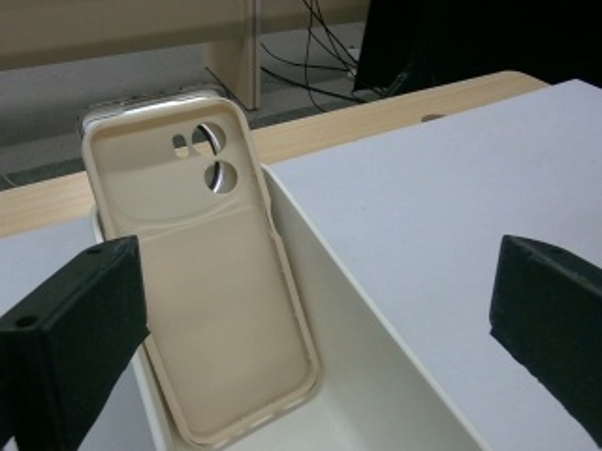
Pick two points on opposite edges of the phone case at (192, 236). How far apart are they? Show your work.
Real size ≈ 17.6 cm
Edge pixels: (153, 103), (249, 429)
Apparent size = √((249 − 153)² + (429 − 103)²) = 340 px
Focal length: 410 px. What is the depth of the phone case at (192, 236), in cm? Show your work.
Depth = focal length × real size / apparent size = 410 × 17.6 / 340 = 21.2 cm
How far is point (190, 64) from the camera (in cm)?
219.8
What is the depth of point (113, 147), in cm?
19.7
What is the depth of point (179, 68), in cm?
215.3
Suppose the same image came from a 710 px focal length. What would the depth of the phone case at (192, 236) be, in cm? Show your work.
Depth = focal length × real size / apparent size = 710 × 17.6 / 340 = 36.8 cm
